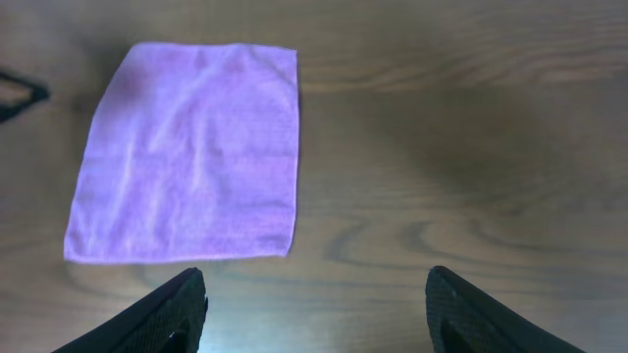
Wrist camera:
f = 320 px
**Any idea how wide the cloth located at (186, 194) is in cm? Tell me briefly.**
Close to 28.5 centimeters.

